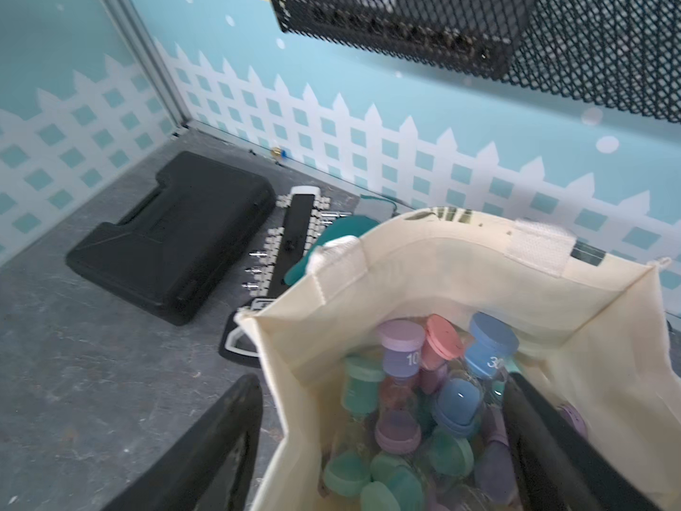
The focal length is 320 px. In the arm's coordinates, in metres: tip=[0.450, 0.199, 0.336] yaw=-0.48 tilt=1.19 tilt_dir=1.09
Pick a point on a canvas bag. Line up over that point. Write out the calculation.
Canvas bag: at (452, 263)
Where the gripper would land: (384, 478)
Error right in the image ≈ 0.053 m
Error up in the image ≈ 0.123 m
Image right, in the arm's axes = (cos(yaw), sin(yaw)) = (cos(-0.48), sin(-0.48)) = (0.887, -0.462)
Image up, in the arm's axes = (-sin(yaw), cos(yaw)) = (0.462, 0.887)
Move = error right × image right + error up × image up = 0.053 × (0.887, -0.462) + 0.123 × (0.462, 0.887) = (0.104, 0.085) m
Target = tip + move = (0.450, 0.199) + (0.104, 0.085) = (0.554, 0.284) m
Distance to move = √(0.104² + 0.085²) = 0.134 m
Lined up already (within 0.02 m)? 0.134 ≥ 0.02, so no
